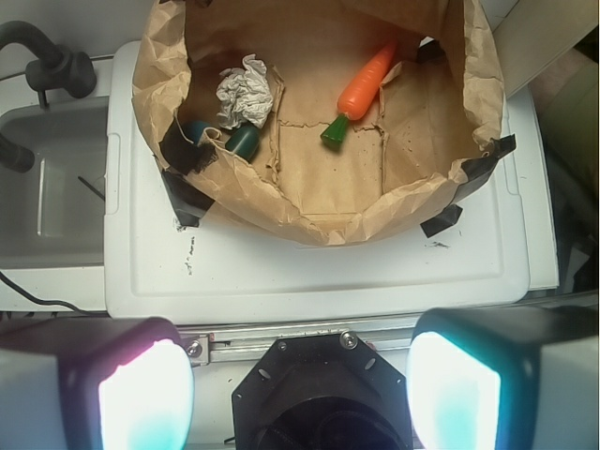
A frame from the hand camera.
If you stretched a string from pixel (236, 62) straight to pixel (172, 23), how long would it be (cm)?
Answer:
12.3 cm
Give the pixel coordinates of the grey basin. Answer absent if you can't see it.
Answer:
(56, 177)
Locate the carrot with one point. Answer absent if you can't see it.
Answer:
(367, 80)
